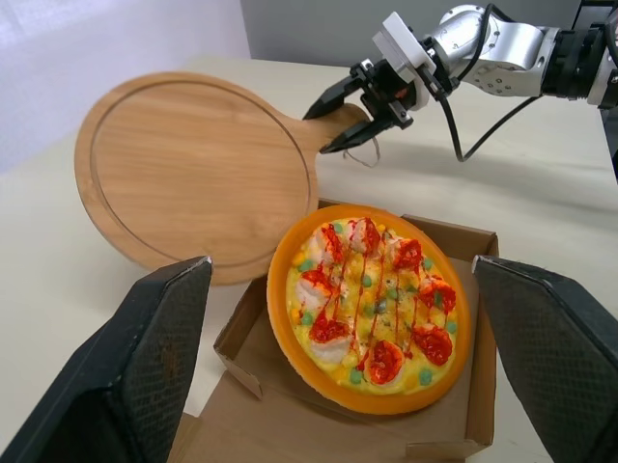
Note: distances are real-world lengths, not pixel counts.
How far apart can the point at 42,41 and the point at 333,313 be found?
703 millimetres

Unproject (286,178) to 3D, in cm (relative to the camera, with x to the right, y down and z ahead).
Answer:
(-2.2, -4.7, 34.7)

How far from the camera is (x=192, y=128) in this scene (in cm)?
31.4

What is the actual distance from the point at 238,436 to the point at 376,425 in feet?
0.316

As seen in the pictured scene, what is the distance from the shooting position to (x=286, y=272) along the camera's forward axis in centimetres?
29.3

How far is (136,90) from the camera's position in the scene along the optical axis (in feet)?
0.978

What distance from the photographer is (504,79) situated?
36.4 cm

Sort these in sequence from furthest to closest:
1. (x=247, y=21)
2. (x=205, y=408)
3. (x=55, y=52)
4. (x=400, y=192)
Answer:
(x=247, y=21), (x=55, y=52), (x=400, y=192), (x=205, y=408)

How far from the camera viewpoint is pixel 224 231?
0.304 metres

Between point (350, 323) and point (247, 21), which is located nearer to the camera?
point (350, 323)

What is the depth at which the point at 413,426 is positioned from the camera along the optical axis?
0.257m

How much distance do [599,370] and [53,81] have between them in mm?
841

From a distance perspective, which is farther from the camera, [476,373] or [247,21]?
[247,21]

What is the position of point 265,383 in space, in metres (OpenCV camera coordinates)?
(-0.035, 0.118, 0.291)

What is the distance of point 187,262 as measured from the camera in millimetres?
92

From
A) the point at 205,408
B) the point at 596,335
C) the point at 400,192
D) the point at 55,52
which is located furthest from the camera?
the point at 55,52

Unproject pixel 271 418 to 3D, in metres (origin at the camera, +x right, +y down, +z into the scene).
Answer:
(-0.028, 0.135, 0.270)

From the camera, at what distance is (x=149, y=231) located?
270mm

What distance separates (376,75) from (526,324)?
0.317 metres

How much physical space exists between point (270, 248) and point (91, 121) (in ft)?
0.545

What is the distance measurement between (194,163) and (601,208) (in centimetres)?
42.5

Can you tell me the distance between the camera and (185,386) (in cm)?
7.9

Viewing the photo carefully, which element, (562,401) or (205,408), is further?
(205,408)
